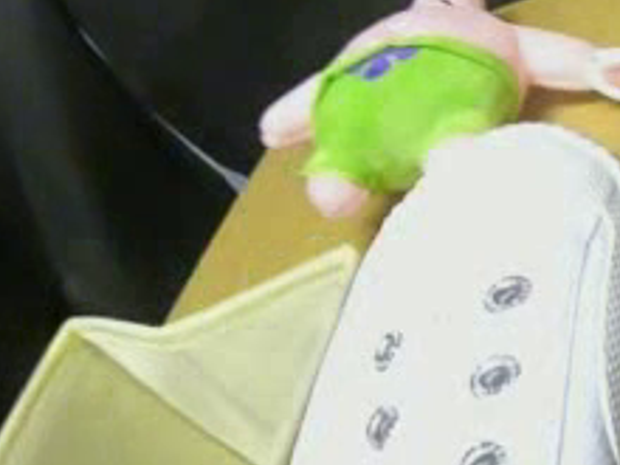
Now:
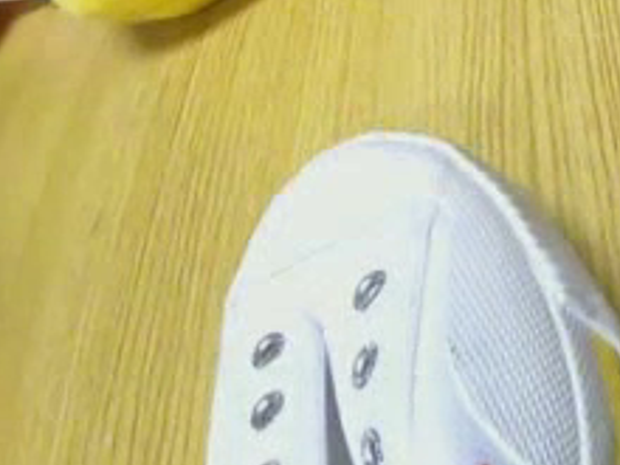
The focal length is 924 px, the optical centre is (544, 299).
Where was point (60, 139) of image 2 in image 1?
out of view
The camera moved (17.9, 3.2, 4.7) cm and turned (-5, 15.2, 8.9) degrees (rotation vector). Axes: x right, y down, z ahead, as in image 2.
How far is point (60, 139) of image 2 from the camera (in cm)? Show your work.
In image 1: out of view, so can't triangulate
Estimated depth: about 39.1 cm
